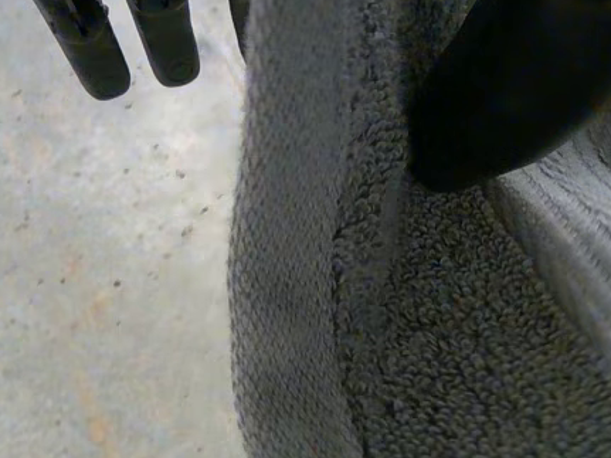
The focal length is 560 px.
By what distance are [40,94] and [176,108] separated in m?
0.19

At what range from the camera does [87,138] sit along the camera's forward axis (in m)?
0.79

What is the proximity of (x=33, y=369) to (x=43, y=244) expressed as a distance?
0.16m

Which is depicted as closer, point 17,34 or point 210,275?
point 210,275

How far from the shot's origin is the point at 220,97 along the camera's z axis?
0.83m

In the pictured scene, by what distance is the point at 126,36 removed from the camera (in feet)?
2.87

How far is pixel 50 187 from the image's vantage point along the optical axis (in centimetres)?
75.0

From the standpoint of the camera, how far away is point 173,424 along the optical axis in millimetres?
630

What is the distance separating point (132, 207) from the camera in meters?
0.75

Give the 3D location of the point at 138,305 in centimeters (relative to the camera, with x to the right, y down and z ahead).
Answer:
(-20.3, 9.4, 68.9)

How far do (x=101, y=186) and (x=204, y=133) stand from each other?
0.517 feet

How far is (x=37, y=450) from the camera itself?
1.998 ft

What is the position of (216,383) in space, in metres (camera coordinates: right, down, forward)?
(-0.104, 0.181, 0.655)

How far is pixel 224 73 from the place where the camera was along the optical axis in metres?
0.85

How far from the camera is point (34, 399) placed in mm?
632

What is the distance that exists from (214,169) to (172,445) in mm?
361

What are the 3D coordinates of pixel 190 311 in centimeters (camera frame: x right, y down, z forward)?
(-14.0, 10.1, 69.1)

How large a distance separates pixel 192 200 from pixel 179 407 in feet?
0.88

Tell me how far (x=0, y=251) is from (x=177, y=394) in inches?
11.27
